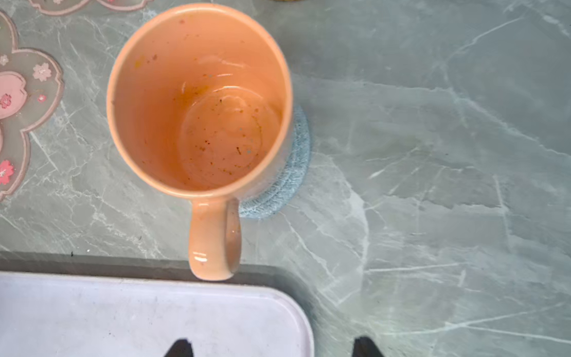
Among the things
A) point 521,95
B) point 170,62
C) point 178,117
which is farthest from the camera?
point 521,95

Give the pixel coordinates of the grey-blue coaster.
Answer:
(289, 174)

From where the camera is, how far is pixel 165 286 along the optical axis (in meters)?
0.241

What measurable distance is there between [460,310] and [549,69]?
176 mm

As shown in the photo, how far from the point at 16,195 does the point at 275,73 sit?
8.93 inches

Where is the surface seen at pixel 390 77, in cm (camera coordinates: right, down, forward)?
(7.9, -7.2, 26.3)

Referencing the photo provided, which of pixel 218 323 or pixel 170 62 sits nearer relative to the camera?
pixel 170 62

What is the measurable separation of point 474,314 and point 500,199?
0.248 feet

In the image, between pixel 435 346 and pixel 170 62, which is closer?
pixel 170 62

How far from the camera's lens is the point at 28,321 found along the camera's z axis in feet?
0.806

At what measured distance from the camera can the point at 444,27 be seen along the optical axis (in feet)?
0.872

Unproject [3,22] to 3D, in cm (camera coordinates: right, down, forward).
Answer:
(-23.7, -12.3, 27.6)

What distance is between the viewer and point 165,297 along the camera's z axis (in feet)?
0.805

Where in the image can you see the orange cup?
(199,99)

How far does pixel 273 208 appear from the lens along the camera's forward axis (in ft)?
0.815

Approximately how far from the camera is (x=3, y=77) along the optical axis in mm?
269

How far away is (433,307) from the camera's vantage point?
0.243 m

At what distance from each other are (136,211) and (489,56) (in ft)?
0.939

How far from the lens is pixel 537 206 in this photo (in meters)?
0.249
